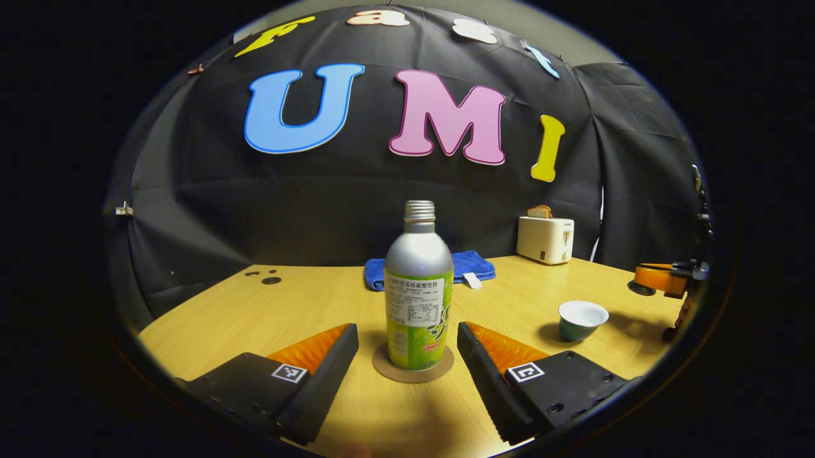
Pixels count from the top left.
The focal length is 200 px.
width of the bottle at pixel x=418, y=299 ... 5.6 cm
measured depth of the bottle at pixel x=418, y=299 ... 15.1 cm
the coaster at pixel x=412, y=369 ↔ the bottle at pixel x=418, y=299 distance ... 10.1 cm
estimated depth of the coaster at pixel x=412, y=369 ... 16.4 cm
